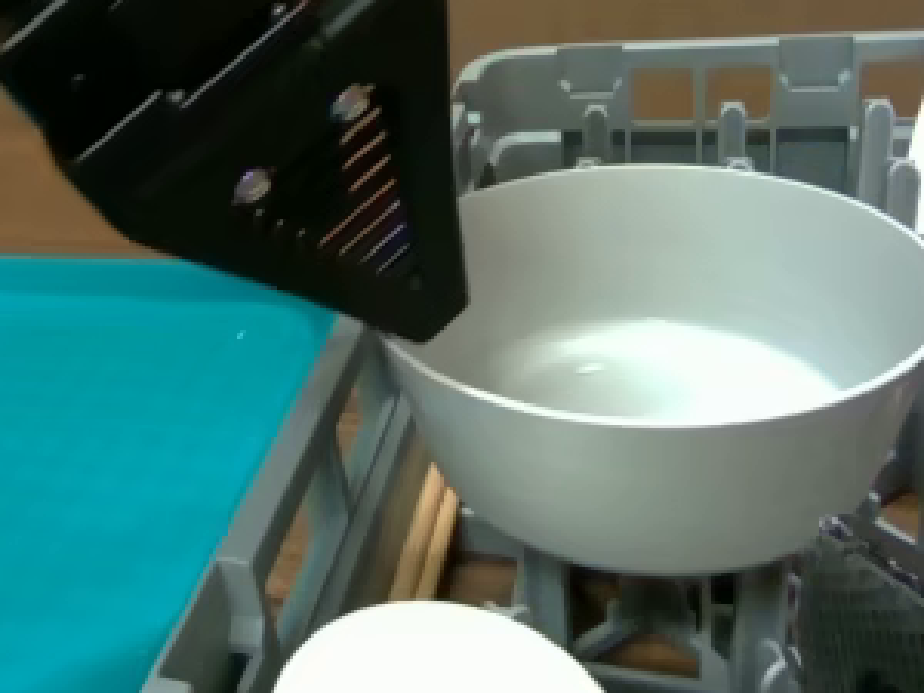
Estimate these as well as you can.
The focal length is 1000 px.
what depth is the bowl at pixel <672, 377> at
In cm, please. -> 26.2cm.
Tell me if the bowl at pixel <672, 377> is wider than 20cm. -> No.
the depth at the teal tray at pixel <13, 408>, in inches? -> 17.6in.
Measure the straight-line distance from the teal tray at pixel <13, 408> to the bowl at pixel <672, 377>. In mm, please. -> 298mm.
